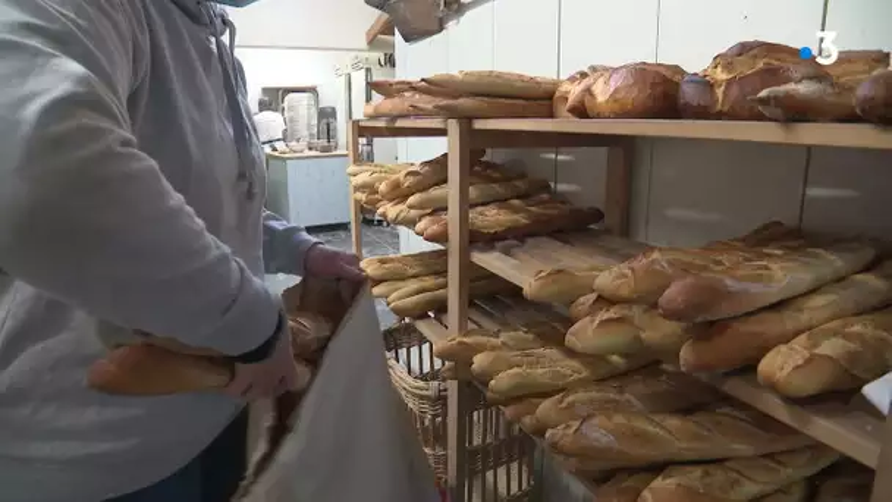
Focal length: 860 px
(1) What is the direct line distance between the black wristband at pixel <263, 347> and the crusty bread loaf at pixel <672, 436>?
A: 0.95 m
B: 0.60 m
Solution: B
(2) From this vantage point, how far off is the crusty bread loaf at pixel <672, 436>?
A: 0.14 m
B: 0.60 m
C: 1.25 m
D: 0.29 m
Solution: C
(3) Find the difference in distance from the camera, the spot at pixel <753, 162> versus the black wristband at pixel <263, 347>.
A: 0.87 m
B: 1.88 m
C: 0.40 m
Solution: C
